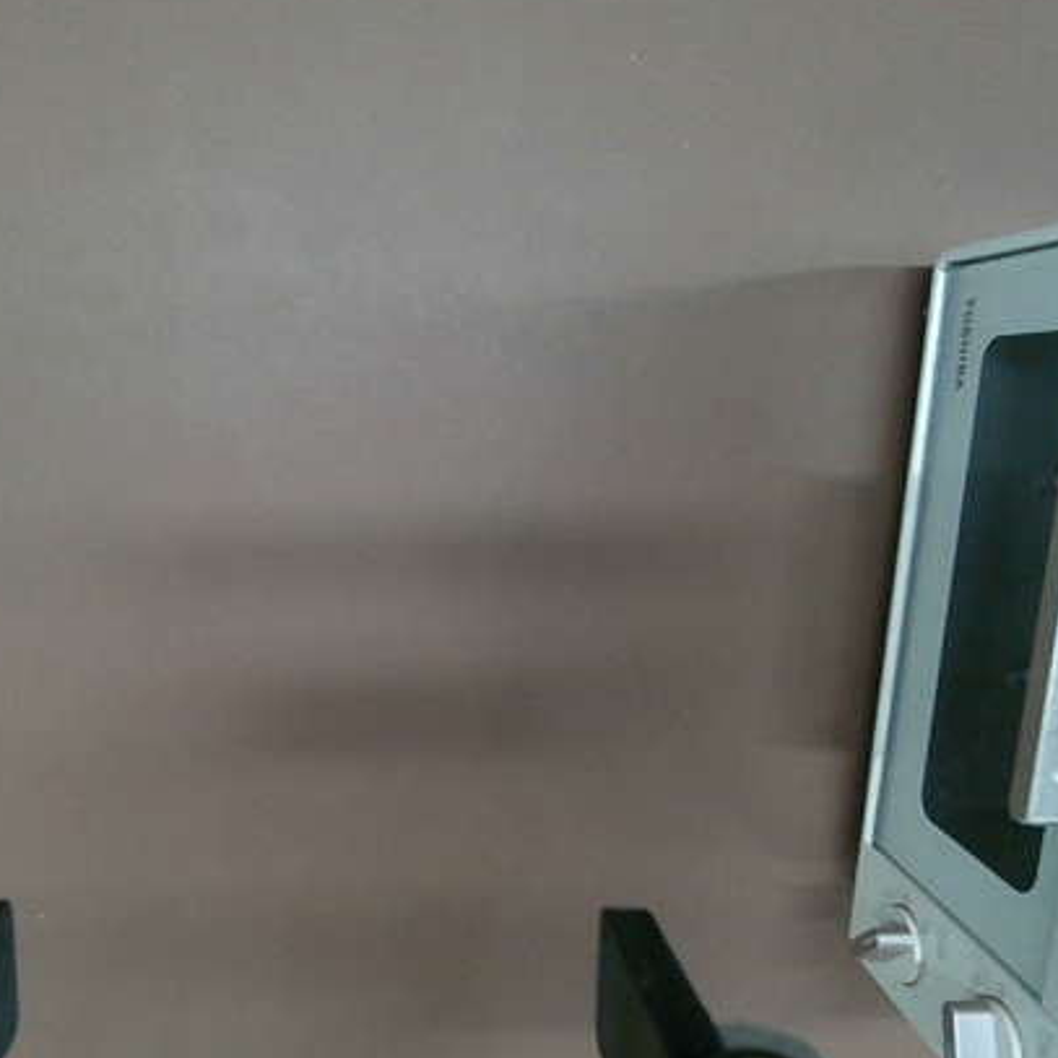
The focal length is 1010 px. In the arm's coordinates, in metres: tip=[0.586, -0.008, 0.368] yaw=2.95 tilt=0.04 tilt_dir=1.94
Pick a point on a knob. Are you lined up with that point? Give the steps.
Knob: at (981, 1033)
Spot straight below the gripper: (358, 553)
Gap right in the image ≈ 0.252 m
Gap up in the image ≈ -0.179 m
Image right, in the arm's axes = (cos(yaw), sin(yaw)) = (cos(2.95), sin(2.95)) = (-0.982, 0.190)
Image up, in the arm's axes = (-sin(yaw), cos(yaw)) = (-0.190, -0.982)
Move = gap right * image right + gap up * image up = 0.252 * (-0.982, 0.190) + (-0.179) * (-0.190, -0.982) = (-0.213, 0.224) m
Target = tip + move = (0.586, -0.008) + (-0.213, 0.224) = (0.373, 0.216) m
Length of the move = sqrt((-0.213)^2 + 0.224^2) = 0.309 m
Lined up (within 0.02 m)? 0.309 >= 0.02, so no
